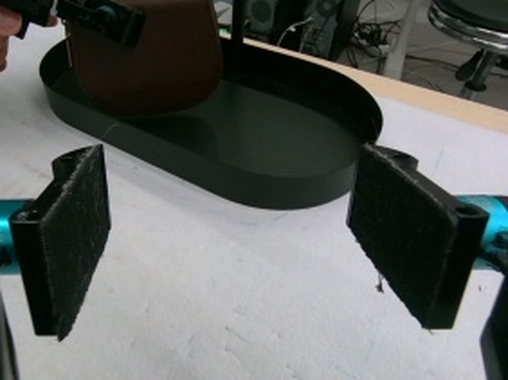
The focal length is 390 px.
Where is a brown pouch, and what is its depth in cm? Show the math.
Position in the image: (148, 80)
Opposite edges: (73, 60), (218, 46)
Apparent size = sqrt((218 - 73)^2 + (60 - 46)^2) = 146 px
True size ≈ 10.7 cm
Distance from the camera = focal length * true size / apparent size = 390 * 10.7 / 146 = 28.6 cm
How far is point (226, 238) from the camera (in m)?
0.242
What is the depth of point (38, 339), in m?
0.198
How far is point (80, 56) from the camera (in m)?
0.283
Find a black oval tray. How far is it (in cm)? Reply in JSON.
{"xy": [263, 144], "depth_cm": 30.6}
